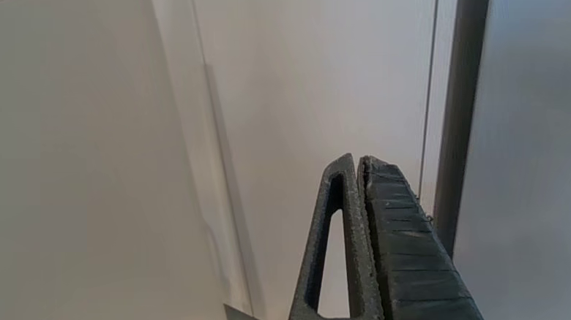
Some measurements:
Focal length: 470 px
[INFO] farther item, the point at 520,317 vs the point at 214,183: point at 214,183
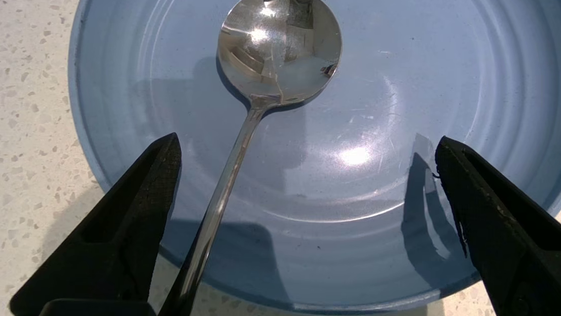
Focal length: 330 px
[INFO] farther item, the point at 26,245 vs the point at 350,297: point at 26,245
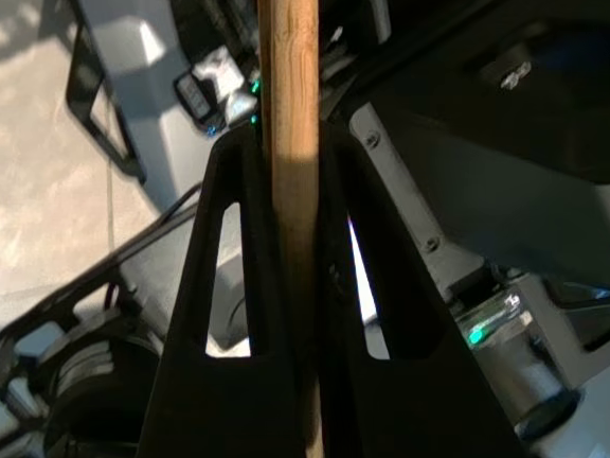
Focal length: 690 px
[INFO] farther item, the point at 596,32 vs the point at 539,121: point at 596,32
